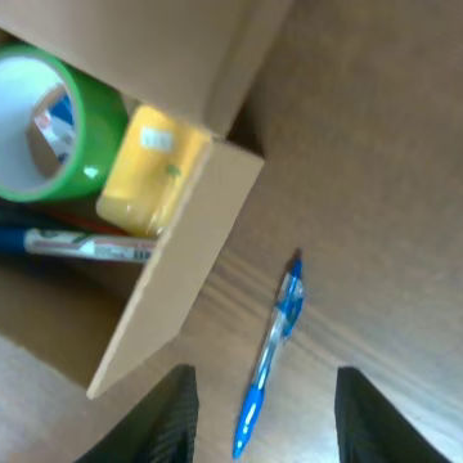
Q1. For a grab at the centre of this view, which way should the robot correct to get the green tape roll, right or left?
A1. left

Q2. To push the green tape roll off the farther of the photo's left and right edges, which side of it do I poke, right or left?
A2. left

